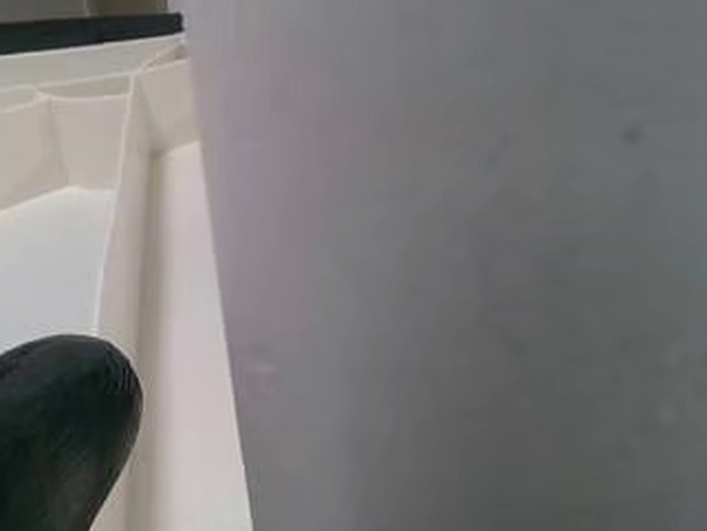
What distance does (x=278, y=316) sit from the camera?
0.185 ft

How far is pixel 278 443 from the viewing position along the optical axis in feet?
0.22

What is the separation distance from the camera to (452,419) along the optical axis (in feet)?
0.18

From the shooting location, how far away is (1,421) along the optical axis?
7.2 centimetres

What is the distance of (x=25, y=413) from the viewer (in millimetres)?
74

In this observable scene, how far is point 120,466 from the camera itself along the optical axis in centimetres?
8.9

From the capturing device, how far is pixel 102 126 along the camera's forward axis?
0.30 m

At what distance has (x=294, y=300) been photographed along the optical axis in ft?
0.18

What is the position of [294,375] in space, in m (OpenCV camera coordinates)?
(-0.004, 0.007, 0.059)

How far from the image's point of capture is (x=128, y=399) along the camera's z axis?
9.3 cm
